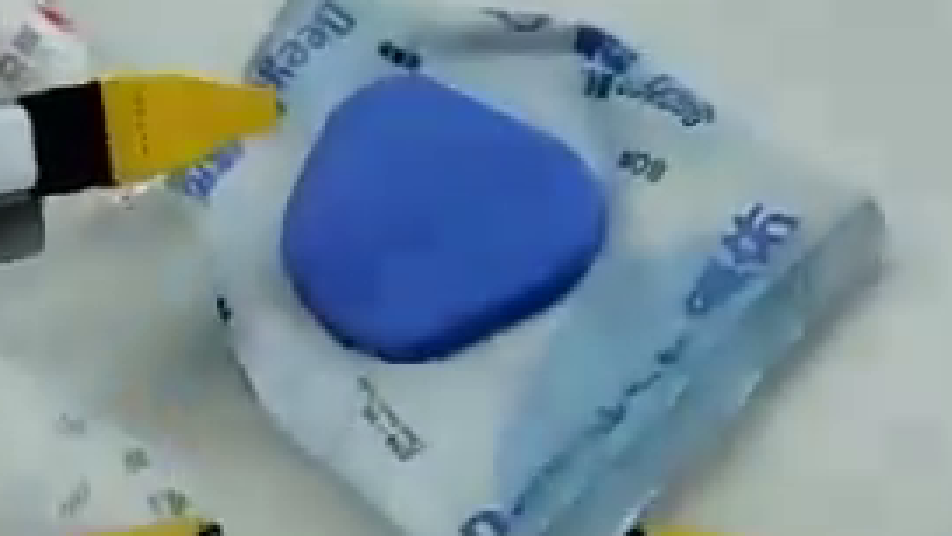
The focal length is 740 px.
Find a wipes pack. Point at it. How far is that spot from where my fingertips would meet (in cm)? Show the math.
Where the fingertips would meet: at (475, 507), depth ≈ 12.8 cm
Wipes pack: at (516, 450), depth ≈ 13.9 cm
Forward = object depth − fingertip depth = 13.9 − 12.8 = 1.1 cm
Right of the fingertips ≈ 0.9 cm
Down from the fingertips ≈ -0.7 cm
Distance = √(forward² + right² + down²) = √(1.1² + 0.9² + (-0.7)²) = 1.6 cm
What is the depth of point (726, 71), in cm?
17.1
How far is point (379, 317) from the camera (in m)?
0.180
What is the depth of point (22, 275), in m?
0.362
